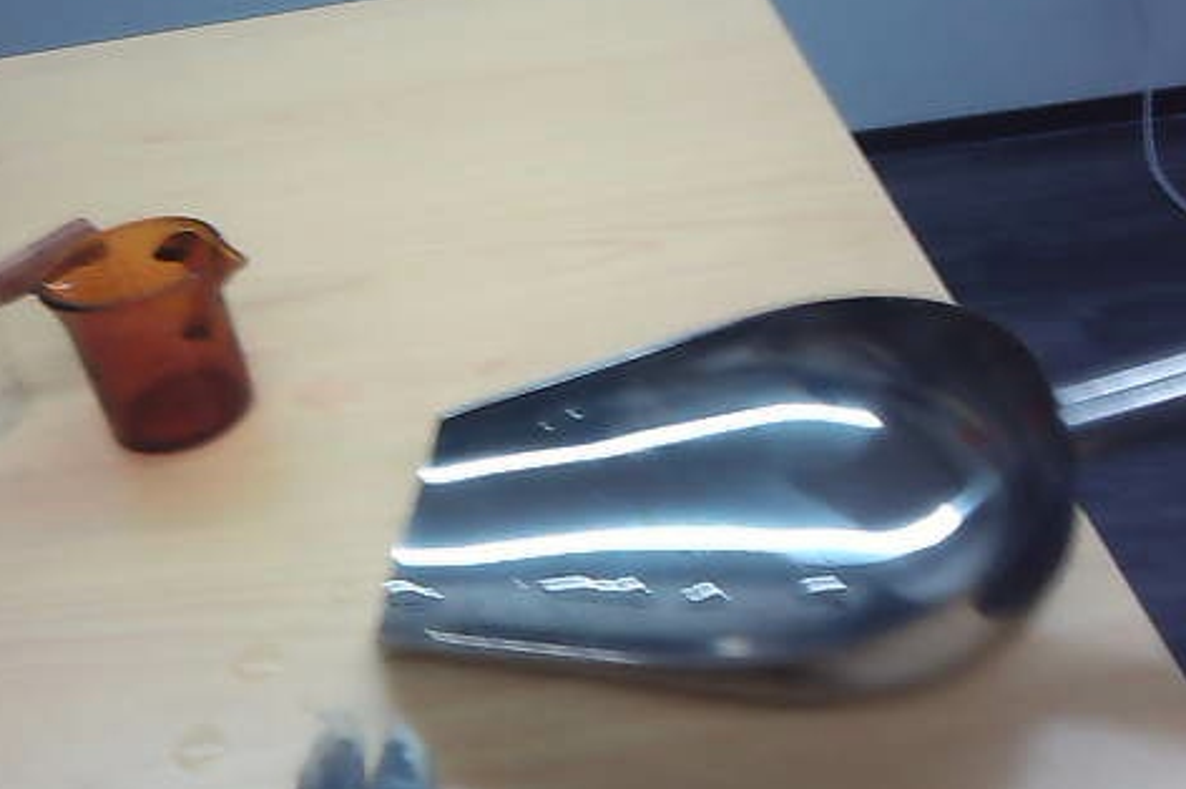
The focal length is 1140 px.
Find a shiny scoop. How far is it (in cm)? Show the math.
Pixel: (742, 486)
Opposite edges: (425, 463), (1074, 513)
Size in pixels = √((1074 − 425)² + (513 − 463)²) = 651 px
Real size ≈ 16.3 cm
Depth = focal length × real size / size in pixels = 1140 × 16.3 / 651 = 28.5 cm
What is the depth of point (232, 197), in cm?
54.1
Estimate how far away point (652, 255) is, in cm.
43.3
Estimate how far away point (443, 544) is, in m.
0.31
